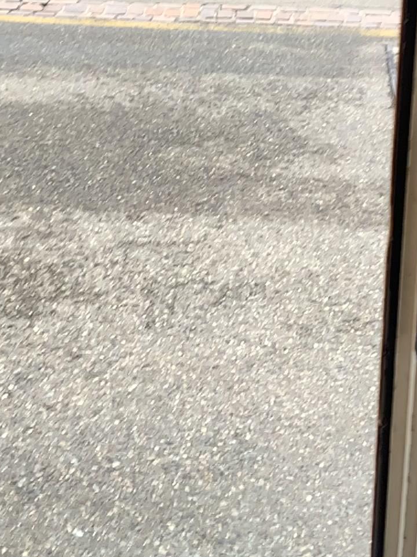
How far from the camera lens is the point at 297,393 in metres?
2.59

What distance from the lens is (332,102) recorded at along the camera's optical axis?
15.1 ft

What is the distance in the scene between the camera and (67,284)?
3076 millimetres

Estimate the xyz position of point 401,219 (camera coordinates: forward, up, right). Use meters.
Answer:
(0.82, 0.05, 0.17)

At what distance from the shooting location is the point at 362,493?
2.21 metres

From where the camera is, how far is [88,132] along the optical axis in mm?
4261

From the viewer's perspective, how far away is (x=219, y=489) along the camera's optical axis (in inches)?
89.5

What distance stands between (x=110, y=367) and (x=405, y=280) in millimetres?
1931

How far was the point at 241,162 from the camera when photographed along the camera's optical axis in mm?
3975

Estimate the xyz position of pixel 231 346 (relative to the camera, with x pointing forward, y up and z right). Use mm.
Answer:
(2778, -197, 71)

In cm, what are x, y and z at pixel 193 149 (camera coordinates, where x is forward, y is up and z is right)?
(409, 57, -7)

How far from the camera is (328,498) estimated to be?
224cm

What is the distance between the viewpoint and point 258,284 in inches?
121
